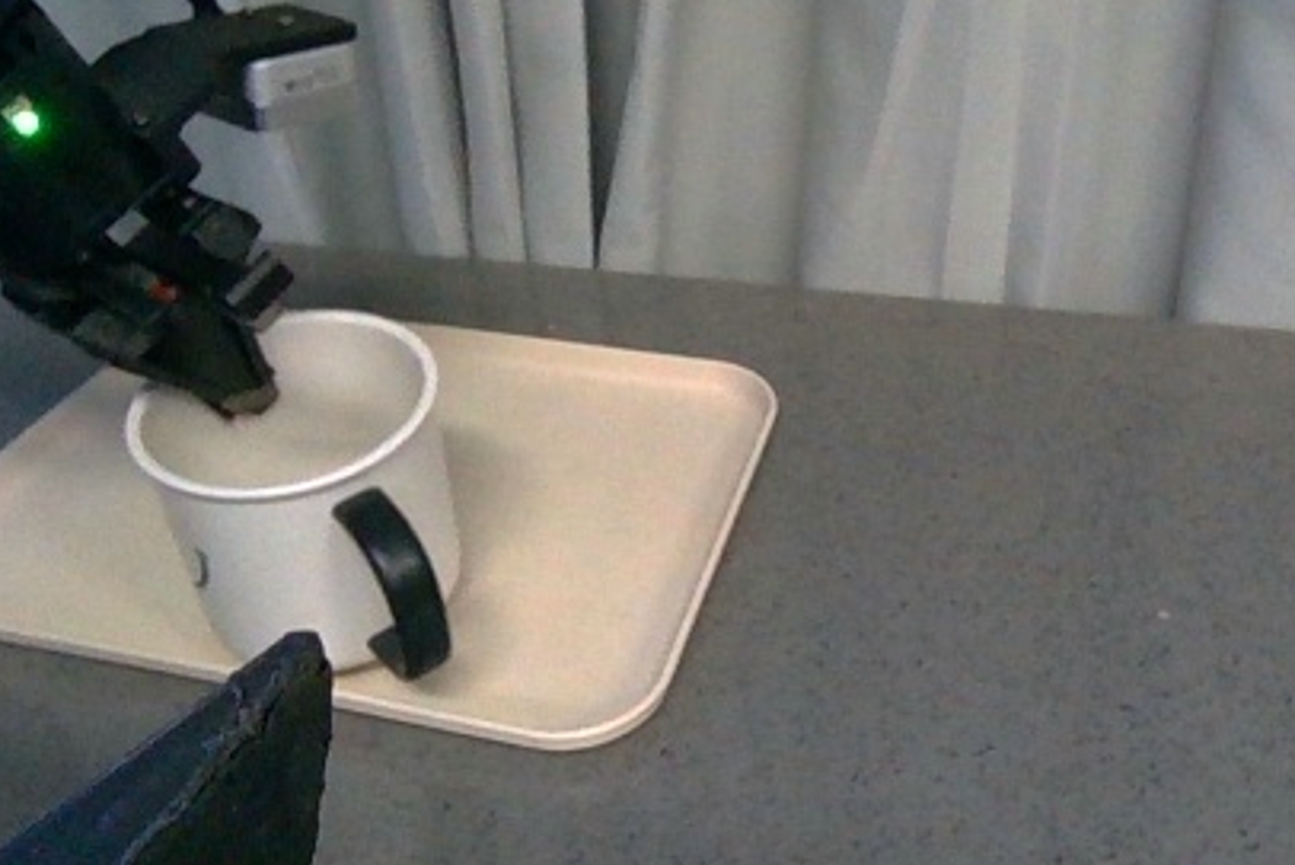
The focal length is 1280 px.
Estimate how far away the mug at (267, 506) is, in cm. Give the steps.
Real size ≈ 8.6 cm
Endpoints: (169, 520), (447, 483)
Size in pixels = √((447 − 169)² + (520 − 483)²) = 280 px
Distance from the camera = focal length × real size / size in pixels = 1280 × 8.6 / 280 = 39.3 cm
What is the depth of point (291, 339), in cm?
44.3
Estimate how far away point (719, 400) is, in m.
0.58
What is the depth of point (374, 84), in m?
0.67
